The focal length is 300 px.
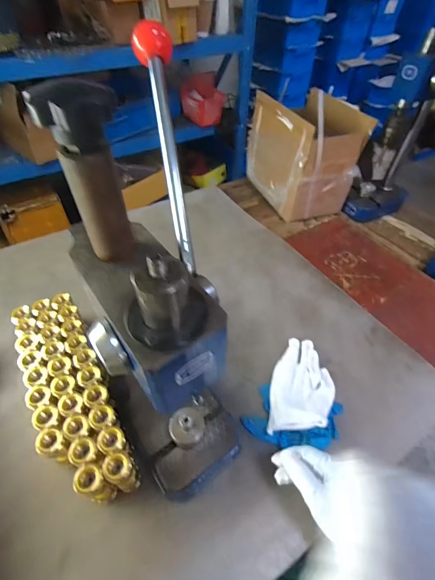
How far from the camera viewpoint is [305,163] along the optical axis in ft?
2.300

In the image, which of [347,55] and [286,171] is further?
[347,55]

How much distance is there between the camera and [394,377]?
1.685 ft

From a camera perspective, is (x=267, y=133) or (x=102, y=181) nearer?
(x=102, y=181)

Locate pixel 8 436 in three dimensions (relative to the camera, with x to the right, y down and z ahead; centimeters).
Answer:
(-30.4, 21.2, 43.7)

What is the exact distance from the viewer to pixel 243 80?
1.265 m

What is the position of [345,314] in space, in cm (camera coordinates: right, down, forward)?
(25.2, 4.8, 59.0)

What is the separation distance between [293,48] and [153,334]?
1852 millimetres

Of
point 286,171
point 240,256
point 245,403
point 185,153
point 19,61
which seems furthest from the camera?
point 185,153

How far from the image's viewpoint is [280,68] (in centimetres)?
156.1

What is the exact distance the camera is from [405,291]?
24.91 inches

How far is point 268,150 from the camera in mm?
818

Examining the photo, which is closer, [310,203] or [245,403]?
[245,403]

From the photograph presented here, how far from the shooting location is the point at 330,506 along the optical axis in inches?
13.07

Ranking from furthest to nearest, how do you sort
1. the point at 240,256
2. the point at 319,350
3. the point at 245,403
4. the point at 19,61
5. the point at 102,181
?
the point at 19,61, the point at 240,256, the point at 319,350, the point at 245,403, the point at 102,181

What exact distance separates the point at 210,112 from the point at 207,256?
0.918 m

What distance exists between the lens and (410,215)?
872mm

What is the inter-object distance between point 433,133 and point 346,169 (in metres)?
0.731

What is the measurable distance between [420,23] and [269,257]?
2222 mm

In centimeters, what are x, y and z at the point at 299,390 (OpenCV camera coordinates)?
(13.0, 15.9, 47.7)

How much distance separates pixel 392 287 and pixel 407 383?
221 mm

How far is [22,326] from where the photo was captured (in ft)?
1.562

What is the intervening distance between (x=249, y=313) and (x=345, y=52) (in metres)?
1.947
